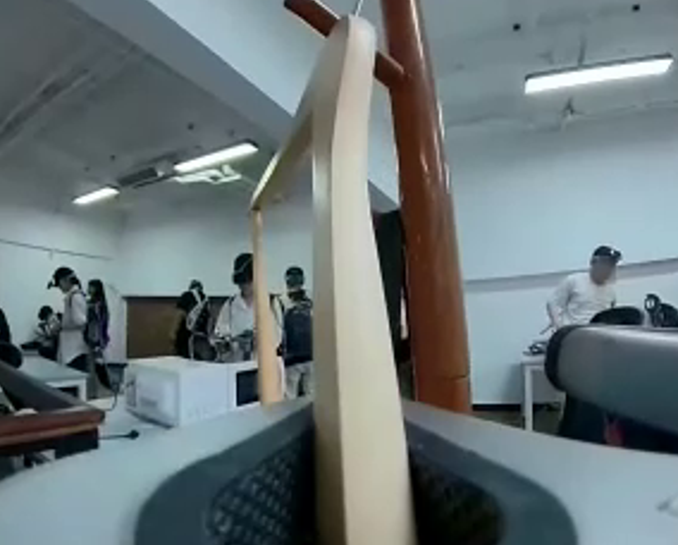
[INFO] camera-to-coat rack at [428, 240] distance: 20 centimeters
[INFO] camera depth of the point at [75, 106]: 306 centimeters
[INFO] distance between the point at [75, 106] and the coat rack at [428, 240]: 441 centimeters
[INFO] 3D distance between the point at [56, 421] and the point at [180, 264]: 506 centimeters
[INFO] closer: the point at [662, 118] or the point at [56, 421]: The point at [56, 421]
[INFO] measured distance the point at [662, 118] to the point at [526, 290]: 246 centimeters
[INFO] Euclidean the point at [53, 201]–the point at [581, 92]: 728 centimeters
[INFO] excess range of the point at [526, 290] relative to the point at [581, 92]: 75 centimeters
